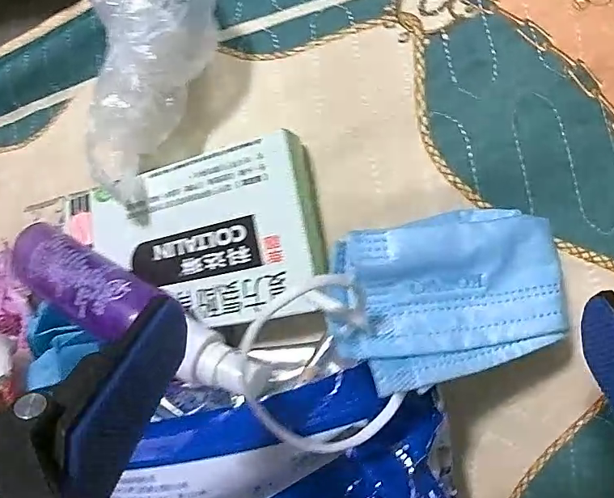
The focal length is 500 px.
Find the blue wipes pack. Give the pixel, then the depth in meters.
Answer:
(294, 478), 0.159 meters

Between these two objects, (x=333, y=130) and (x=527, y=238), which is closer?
(x=527, y=238)

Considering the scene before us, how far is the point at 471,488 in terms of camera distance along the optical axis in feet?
0.560

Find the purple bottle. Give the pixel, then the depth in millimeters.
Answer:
(83,288), 183 millimeters

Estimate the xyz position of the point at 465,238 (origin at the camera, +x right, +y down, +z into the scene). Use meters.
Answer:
(0.048, -0.002, 0.147)

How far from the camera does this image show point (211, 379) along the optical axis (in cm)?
16.9

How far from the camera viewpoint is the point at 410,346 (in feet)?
0.459

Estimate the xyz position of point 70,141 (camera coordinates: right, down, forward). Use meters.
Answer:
(-0.138, -0.056, 0.260)

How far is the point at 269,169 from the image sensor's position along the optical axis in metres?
0.190

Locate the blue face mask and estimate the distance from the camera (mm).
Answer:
(455, 292), 147 mm

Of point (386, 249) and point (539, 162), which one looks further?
point (539, 162)

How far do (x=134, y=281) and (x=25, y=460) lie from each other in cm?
12.5

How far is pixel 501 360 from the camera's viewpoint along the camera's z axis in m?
0.143

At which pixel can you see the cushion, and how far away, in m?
[552, 57], 0.173 m

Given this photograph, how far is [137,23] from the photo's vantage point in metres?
0.195

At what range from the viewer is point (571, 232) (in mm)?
167

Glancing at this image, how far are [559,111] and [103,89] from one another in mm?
196

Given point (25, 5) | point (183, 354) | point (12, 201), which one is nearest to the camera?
point (183, 354)

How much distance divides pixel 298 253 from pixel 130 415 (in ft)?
0.339

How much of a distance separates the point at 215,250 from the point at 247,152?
0.041 m

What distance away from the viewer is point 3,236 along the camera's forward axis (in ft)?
0.891
